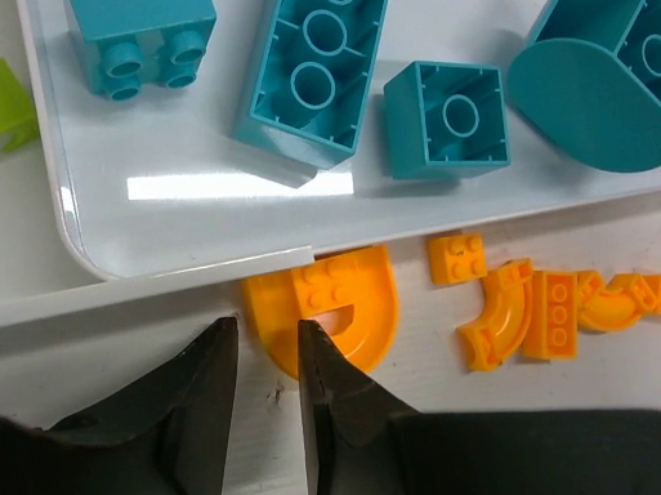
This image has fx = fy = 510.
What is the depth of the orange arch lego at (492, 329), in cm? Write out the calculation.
Actual span ≈ 4.5 cm
Edges: (473, 369), (528, 259)
Span in the image = √((528 - 473)² + (369 - 259)²) = 123 px
Depth = focal length · actual span / span in the image = 510 · 4.5 / 123 = 18.7 cm
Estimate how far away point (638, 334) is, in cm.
20.7
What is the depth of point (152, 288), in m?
0.11
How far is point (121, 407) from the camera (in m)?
0.08
